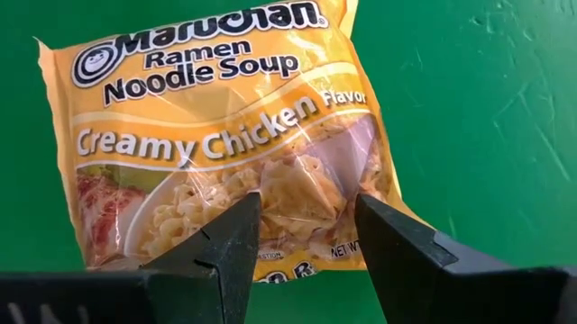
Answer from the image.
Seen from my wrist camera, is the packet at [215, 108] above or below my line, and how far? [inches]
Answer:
up: 1.5 inches
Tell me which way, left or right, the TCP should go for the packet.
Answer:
left
